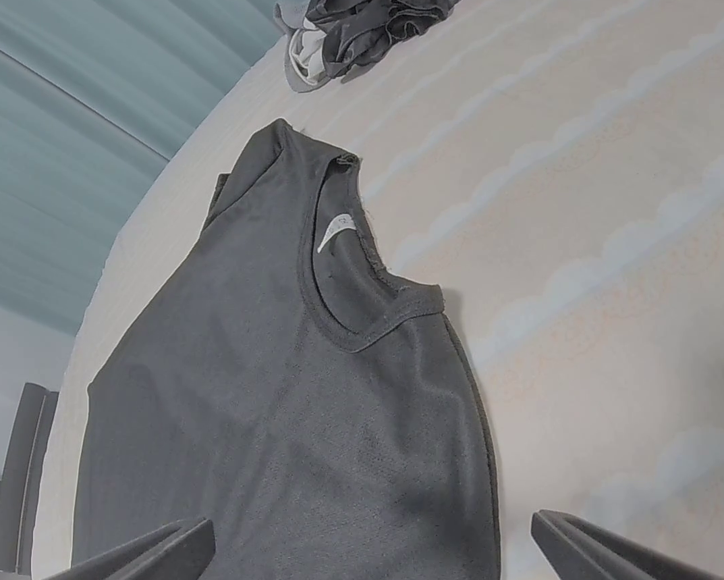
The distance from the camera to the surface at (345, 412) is 16.4 centimetres.
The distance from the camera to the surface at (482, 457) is 11.2 centimetres.
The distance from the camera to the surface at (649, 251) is 11.5 centimetres.
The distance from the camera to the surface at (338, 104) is 37.5 centimetres.
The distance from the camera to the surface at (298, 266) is 25.2 centimetres.
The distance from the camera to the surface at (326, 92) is 42.2 centimetres.
